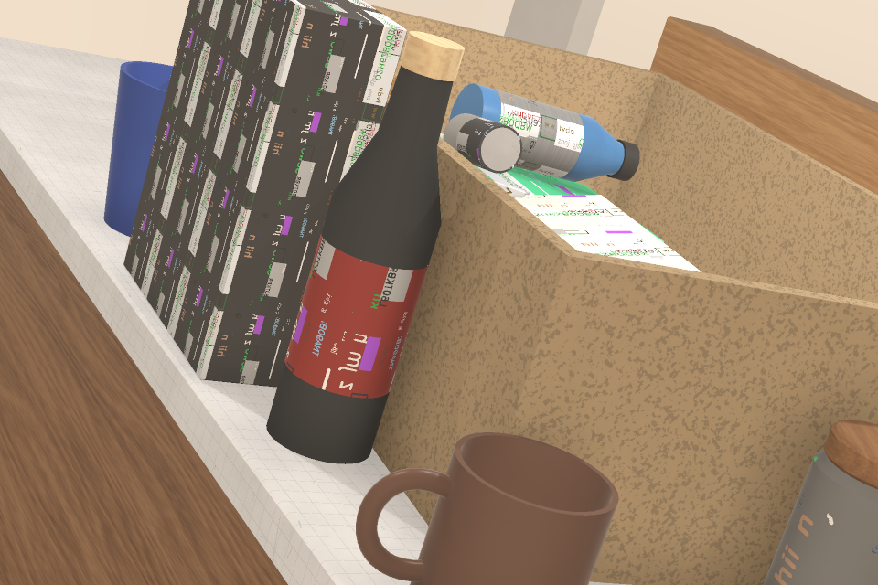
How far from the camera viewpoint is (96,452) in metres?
2.806

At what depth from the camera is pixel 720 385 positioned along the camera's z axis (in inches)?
32.92

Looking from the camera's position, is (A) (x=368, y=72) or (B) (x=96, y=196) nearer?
(A) (x=368, y=72)

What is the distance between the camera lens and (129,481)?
9.001 ft

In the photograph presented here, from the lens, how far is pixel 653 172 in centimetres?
143.0

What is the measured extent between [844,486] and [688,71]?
2498 millimetres

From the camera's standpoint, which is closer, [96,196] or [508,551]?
[508,551]

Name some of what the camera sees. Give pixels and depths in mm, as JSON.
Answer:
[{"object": "mug", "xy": [497, 521], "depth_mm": 730}, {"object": "battery", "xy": [484, 142], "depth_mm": 1123}]

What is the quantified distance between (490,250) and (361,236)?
0.228ft

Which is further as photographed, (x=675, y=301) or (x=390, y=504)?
(x=390, y=504)

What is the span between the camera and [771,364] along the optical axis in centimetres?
84.3

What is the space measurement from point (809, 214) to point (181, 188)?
48.3cm

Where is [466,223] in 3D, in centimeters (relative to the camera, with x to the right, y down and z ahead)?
(1.5, -3.6, 86.9)

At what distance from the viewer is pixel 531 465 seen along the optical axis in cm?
80.0

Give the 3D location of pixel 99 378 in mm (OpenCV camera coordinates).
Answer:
(-632, 161, 3098)

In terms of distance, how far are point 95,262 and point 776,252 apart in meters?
0.510

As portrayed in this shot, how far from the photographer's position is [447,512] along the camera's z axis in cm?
74.9

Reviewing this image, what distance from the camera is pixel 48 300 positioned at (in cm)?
339.5
